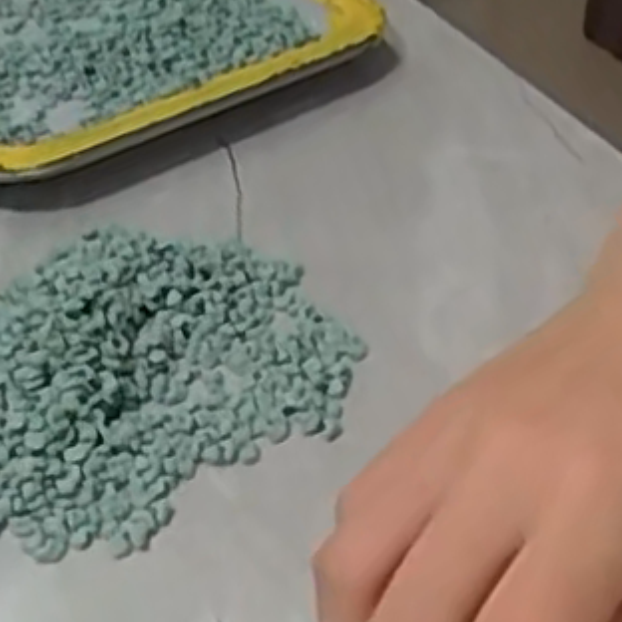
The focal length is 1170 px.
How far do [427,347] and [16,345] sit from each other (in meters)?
0.123

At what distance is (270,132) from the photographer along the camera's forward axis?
44.7 centimetres

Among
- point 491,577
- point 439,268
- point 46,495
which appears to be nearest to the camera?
point 491,577

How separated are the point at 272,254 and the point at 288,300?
21 millimetres

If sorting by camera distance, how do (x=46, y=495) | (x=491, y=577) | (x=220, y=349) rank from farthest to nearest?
(x=220, y=349) > (x=46, y=495) > (x=491, y=577)

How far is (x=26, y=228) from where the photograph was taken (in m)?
0.401

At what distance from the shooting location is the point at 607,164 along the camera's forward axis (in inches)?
16.98

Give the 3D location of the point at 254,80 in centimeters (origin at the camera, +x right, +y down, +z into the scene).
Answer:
(-2.1, -8.7, 43.8)

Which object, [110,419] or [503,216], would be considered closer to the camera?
[110,419]

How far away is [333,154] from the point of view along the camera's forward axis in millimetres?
436

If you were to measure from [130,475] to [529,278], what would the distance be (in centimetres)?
14.8

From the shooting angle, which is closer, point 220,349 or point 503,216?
point 220,349

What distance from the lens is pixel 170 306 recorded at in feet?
1.168

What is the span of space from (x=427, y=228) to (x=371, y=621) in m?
0.196

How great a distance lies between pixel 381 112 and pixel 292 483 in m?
0.192

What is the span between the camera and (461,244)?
0.398 meters

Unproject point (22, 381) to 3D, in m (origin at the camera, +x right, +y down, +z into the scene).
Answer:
(-0.079, 0.020, 0.317)

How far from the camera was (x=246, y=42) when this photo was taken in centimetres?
48.4

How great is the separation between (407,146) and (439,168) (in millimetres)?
18

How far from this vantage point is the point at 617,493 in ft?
0.719

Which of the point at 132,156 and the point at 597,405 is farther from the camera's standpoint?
the point at 132,156

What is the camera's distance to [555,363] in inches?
9.87

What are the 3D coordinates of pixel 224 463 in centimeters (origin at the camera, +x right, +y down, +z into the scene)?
(-2.4, 4.2, 32.1)
